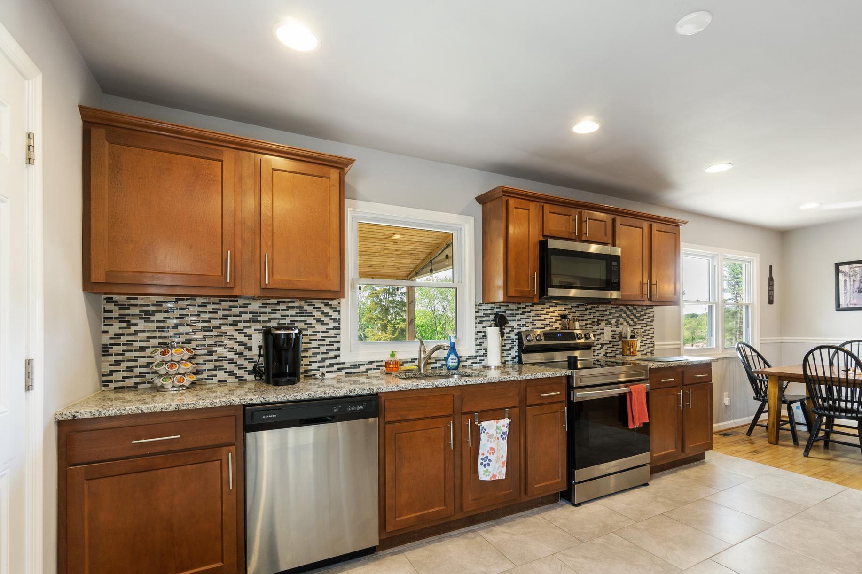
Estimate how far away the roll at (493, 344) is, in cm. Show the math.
Edges: (493, 326), (493, 367)
Actual size ≈ 30.5 cm
Size in the image = 367 - 326 = 41 px
Focal length ≈ 400 px
Distance from the camera = focal length · actual size / size in the image = 400 · 30.5 / 41 = 297.6 cm
